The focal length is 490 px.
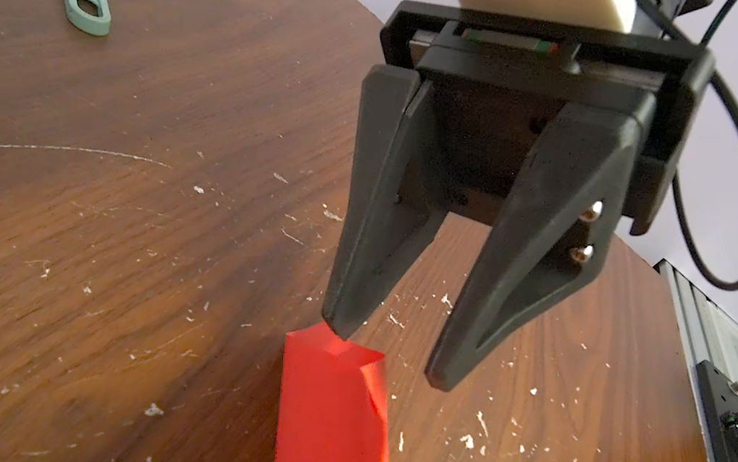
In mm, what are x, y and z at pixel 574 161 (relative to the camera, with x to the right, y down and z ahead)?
(53, -16, 136)

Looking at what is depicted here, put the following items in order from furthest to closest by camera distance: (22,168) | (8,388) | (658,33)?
(22,168), (658,33), (8,388)

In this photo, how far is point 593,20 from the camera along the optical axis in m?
0.15

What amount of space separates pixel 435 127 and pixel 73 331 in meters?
0.14

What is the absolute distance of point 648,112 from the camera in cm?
13.7

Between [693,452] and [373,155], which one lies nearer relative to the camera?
[373,155]

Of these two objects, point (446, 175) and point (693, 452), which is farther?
point (693, 452)

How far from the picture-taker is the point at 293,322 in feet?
0.72

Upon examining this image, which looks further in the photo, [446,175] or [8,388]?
[446,175]

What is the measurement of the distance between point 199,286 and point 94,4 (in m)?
0.19

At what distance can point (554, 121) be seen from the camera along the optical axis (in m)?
0.14

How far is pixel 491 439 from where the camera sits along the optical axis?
0.24m

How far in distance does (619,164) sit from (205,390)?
0.488 ft

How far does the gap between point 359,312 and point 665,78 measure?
0.348ft

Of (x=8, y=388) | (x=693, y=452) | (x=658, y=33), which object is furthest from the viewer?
(x=693, y=452)

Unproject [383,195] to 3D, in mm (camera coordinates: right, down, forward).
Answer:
(4, -9, 160)

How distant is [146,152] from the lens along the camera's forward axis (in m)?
0.25

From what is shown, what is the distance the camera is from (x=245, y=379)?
0.18 meters

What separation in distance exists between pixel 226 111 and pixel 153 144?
68 millimetres

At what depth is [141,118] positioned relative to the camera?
0.26 metres

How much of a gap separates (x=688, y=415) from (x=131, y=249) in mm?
426

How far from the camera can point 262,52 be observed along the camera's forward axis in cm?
39.5

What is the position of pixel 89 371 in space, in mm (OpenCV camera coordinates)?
(-94, 44, 155)
